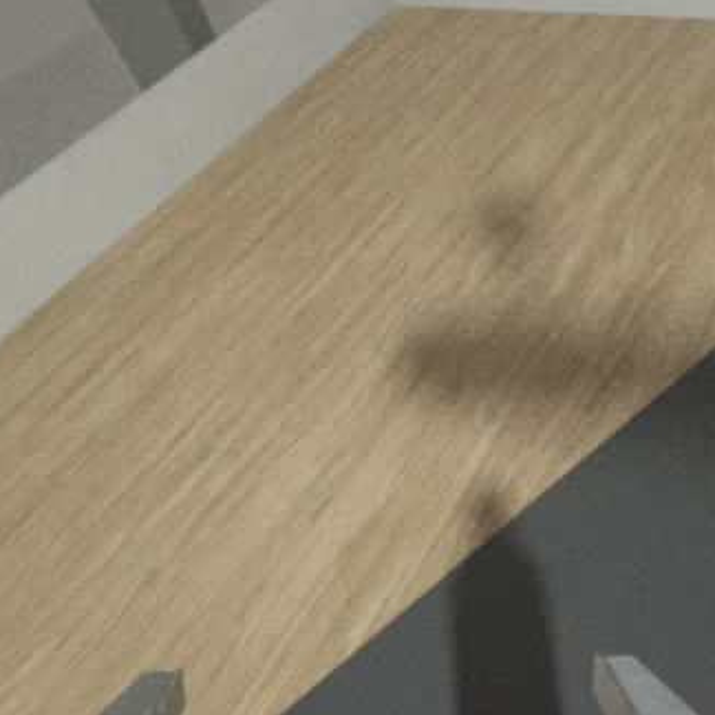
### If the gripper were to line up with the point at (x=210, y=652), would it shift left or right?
left

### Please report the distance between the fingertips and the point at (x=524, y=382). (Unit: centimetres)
41.5

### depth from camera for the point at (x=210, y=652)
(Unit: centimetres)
44.5

